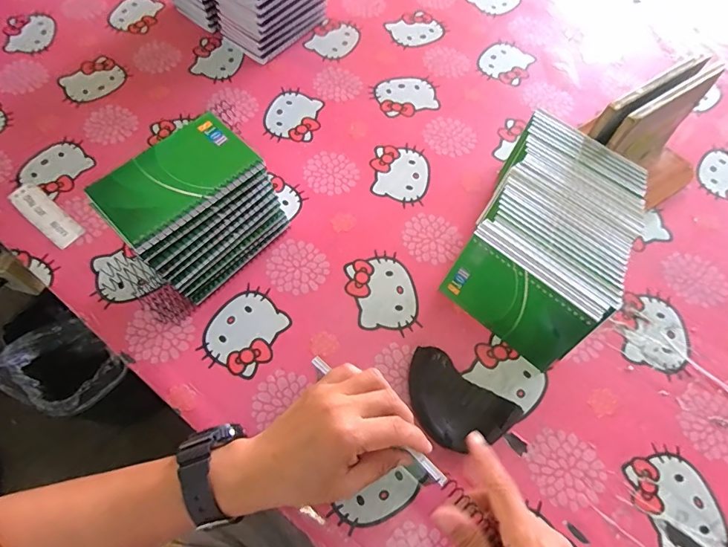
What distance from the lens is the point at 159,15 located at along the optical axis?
2.112 feet

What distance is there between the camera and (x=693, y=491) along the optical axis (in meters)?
0.376

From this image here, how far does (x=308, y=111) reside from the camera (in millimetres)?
561

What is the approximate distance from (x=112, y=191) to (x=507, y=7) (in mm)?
640

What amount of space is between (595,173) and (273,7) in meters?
0.440

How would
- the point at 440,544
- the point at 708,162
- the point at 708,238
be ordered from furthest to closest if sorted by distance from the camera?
1. the point at 708,162
2. the point at 708,238
3. the point at 440,544

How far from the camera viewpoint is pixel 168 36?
62.5 centimetres

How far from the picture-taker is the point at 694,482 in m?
0.379

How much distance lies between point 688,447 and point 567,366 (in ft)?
0.395

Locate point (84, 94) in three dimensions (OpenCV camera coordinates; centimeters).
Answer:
(-36.8, -23.6, 56.5)

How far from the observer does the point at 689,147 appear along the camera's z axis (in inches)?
21.40

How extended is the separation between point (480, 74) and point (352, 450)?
540 mm

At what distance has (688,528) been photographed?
36.3 cm

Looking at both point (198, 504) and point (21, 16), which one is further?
point (21, 16)

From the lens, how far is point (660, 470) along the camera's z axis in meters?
0.382

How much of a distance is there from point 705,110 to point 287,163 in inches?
22.25

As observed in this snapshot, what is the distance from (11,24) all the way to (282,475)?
74.4 cm

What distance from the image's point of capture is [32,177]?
0.505m

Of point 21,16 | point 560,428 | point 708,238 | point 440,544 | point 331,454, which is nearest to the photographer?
point 331,454

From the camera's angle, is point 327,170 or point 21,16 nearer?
point 327,170

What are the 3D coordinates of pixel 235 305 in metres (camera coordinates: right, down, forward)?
(-0.132, 0.033, 0.442)

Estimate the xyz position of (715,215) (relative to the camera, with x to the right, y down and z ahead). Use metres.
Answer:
(0.414, -0.068, 0.505)

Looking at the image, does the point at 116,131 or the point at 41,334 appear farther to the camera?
the point at 41,334
